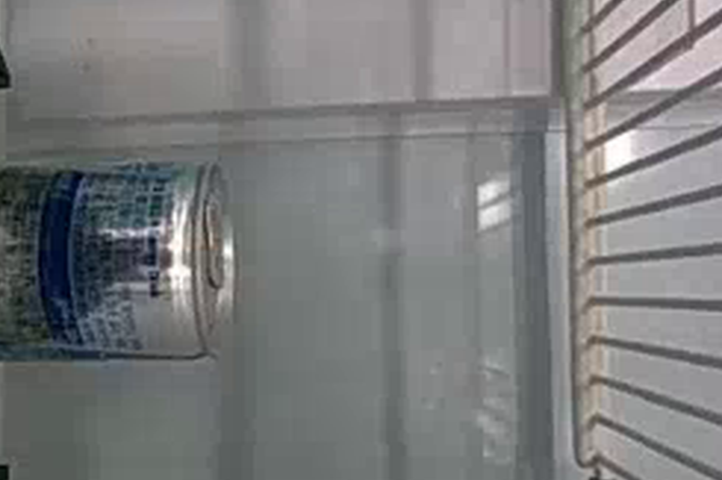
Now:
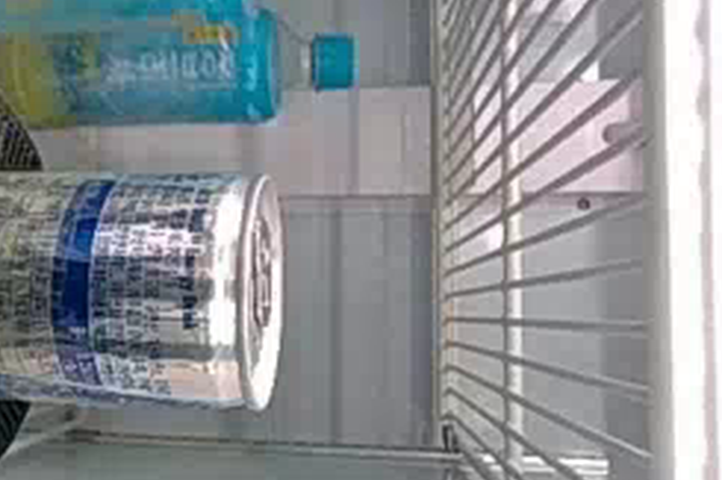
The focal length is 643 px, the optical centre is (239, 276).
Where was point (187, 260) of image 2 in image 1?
moved
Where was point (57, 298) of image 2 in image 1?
moved
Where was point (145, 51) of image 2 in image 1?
out of view
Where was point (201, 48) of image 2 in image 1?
out of view
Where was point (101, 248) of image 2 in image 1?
moved
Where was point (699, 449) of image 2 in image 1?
out of view
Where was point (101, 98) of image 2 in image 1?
out of view
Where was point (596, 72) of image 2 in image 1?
out of view
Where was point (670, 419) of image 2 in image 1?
out of view
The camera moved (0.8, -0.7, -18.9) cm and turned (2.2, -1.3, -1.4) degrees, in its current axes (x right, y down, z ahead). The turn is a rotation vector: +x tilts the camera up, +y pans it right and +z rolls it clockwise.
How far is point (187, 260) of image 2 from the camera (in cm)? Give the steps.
Match in image 1: it moved, so can't triangulate
Depth ≈ 13.0 cm
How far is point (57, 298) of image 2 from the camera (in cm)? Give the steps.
Match in image 1: it moved, so can't triangulate
Depth ≈ 13.2 cm
